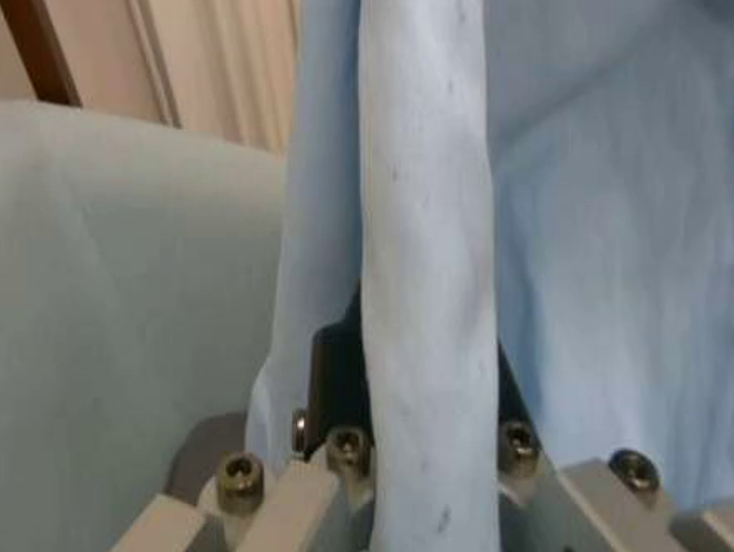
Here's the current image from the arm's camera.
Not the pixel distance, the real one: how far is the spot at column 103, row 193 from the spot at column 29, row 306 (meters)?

Roughly 0.125 meters.

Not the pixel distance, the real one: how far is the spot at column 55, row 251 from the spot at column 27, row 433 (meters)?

Roughly 0.146 meters.

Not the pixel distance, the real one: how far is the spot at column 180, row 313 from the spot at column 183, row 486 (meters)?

Roughly 0.162 meters.

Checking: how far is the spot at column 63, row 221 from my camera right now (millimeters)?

That's 561 millimeters.

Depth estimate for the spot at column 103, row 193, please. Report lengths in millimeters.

About 580 millimeters from the camera.

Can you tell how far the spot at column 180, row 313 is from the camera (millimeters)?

I'd say 653 millimeters.

